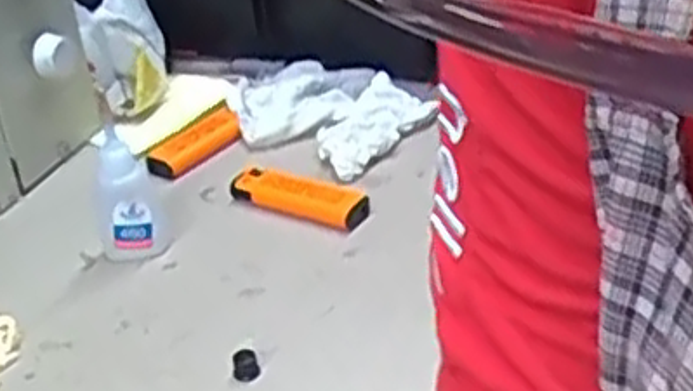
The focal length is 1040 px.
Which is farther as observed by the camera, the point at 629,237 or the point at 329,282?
the point at 329,282

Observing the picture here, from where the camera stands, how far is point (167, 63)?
0.73 meters

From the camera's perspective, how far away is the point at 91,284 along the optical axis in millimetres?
520

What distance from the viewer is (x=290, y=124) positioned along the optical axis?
0.63 meters

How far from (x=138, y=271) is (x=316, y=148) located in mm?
139

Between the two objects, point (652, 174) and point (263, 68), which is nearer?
point (652, 174)

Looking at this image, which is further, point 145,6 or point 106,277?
point 145,6

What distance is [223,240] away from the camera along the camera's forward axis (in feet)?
1.81

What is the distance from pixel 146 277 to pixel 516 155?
0.30 m

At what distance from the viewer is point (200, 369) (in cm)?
45.8

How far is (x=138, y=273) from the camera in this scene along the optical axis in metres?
0.53

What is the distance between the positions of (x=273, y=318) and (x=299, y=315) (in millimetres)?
12

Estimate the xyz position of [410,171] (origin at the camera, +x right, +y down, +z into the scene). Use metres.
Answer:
(0.036, -0.014, 0.589)

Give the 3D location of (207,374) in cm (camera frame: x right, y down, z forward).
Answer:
(-6.1, 7.9, 45.4)

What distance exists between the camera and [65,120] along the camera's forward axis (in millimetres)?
634

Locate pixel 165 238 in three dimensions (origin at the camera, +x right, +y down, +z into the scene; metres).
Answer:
(-0.094, 0.023, 0.537)

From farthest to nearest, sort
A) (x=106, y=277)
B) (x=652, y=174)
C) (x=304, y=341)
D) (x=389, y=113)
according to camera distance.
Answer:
(x=389, y=113) → (x=106, y=277) → (x=304, y=341) → (x=652, y=174)

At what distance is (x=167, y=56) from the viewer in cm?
72.8

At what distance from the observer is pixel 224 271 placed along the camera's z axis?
521 millimetres

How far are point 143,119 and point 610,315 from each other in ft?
1.51

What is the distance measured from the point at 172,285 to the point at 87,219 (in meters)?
0.14

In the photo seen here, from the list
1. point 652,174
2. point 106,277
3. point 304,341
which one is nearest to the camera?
point 652,174

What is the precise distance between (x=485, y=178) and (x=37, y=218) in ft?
1.31
